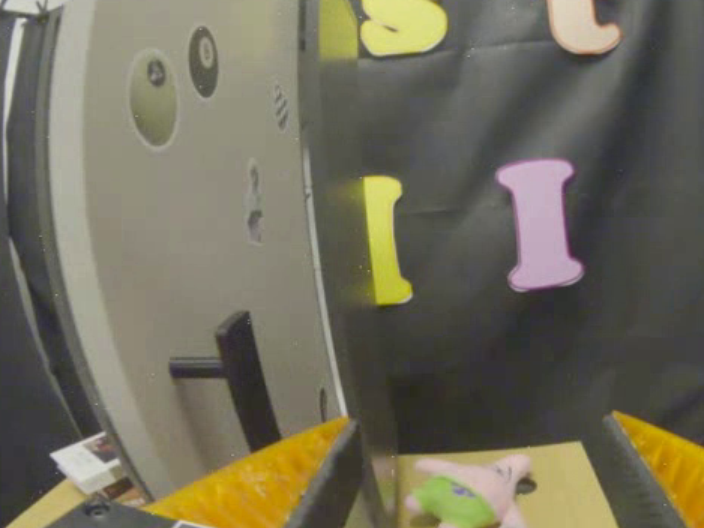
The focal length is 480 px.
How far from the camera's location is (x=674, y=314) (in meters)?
0.885

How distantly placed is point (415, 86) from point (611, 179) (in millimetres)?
482

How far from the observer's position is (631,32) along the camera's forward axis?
80.7cm

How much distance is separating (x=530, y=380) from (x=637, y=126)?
692mm

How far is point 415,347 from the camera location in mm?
1054

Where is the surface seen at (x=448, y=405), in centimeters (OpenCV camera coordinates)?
(20.7, 37.8, 105.9)

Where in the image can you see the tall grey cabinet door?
(180, 185)

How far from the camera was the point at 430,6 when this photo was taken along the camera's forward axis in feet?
3.058

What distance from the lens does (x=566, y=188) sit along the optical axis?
91.8cm

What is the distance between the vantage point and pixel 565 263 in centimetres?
94.4

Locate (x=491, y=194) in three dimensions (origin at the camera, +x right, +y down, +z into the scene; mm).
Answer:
(287, -167, 966)

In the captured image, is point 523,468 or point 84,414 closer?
point 523,468

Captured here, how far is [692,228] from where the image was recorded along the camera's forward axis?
846 mm

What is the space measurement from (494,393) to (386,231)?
483mm

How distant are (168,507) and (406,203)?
37.52 inches

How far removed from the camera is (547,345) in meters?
0.983
